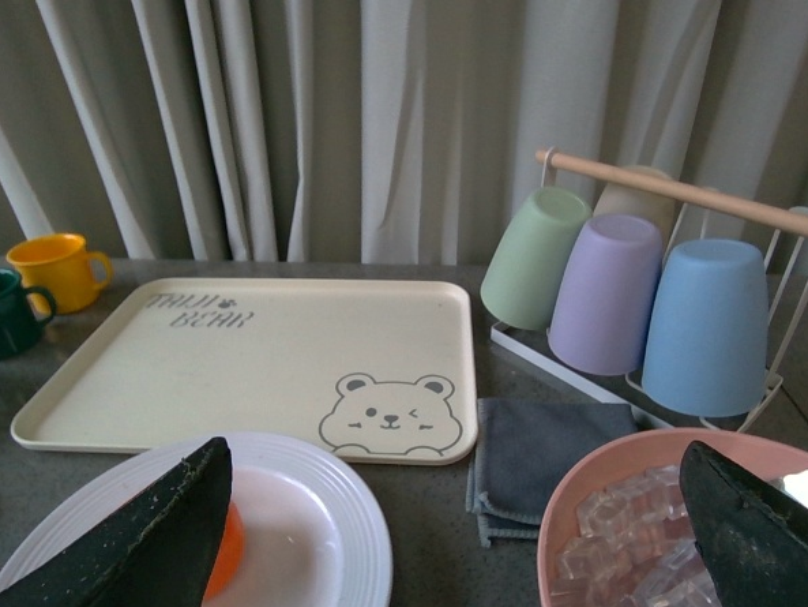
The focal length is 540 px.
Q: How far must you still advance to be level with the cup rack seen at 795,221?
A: 284 mm.
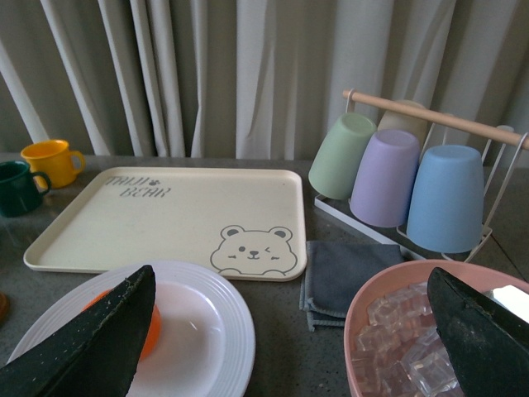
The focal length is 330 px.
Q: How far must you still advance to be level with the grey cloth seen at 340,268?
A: 236 mm.
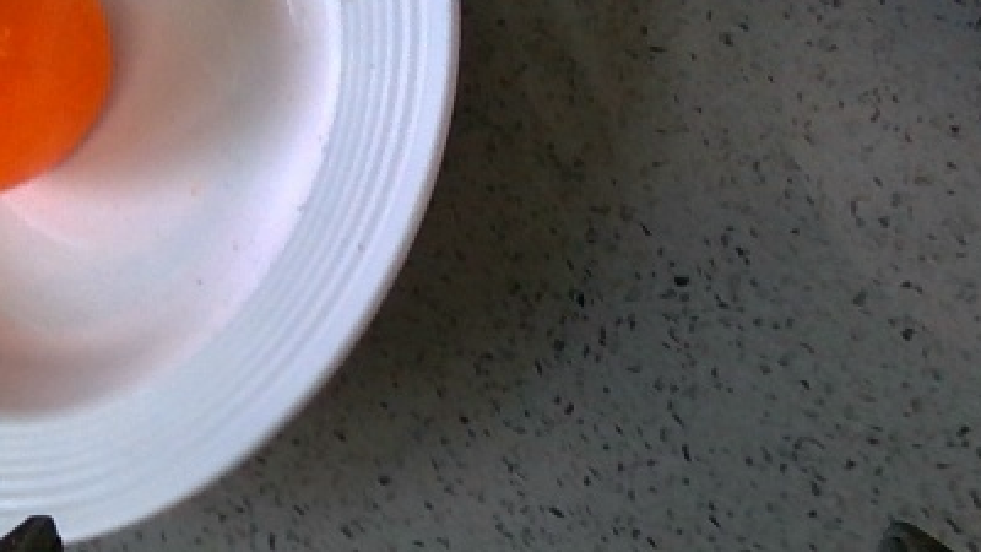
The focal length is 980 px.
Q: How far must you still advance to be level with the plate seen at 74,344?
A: 139 mm.
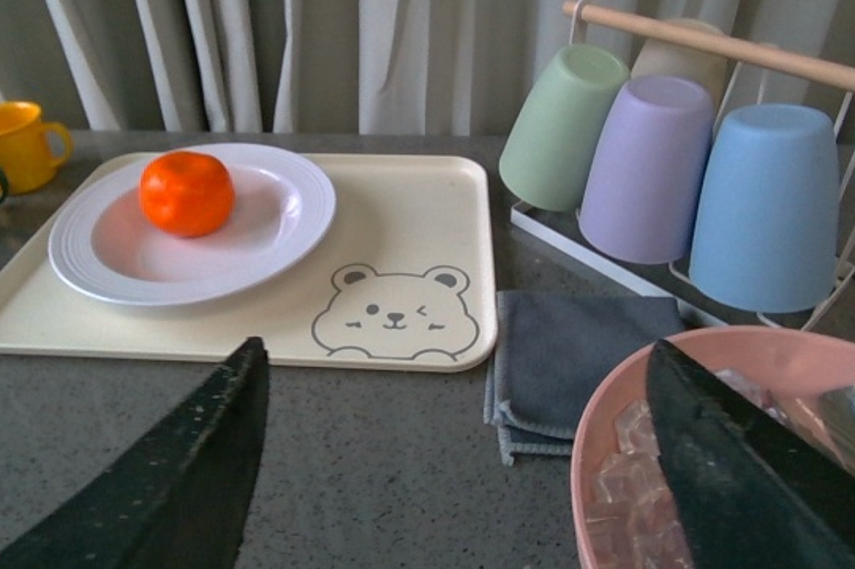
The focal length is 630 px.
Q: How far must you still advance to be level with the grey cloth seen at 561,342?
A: 235 mm.
